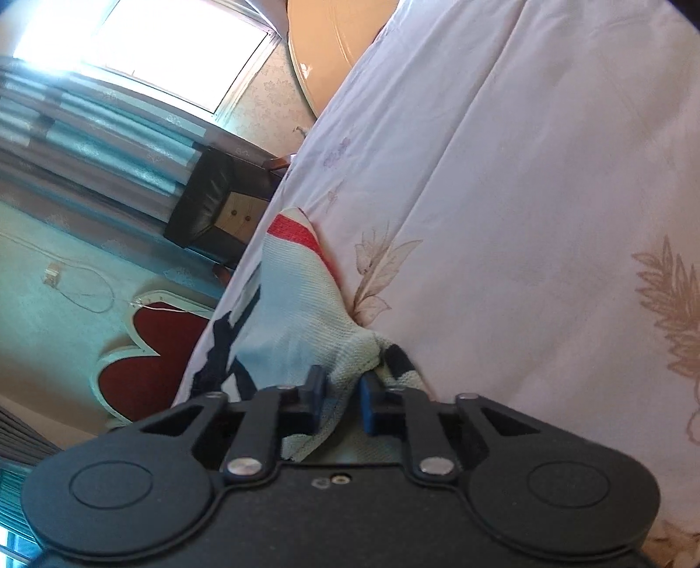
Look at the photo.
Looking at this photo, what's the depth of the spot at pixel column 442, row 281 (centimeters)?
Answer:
13
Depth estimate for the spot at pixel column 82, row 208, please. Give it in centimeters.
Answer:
109
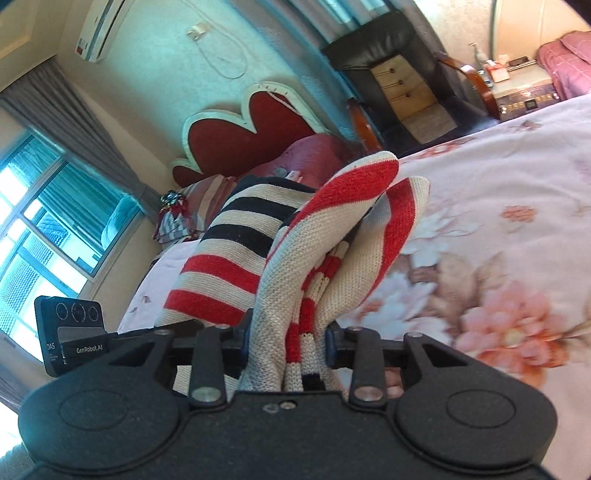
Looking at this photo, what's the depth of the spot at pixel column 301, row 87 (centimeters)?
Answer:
137
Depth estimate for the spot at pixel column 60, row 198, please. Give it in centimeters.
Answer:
239
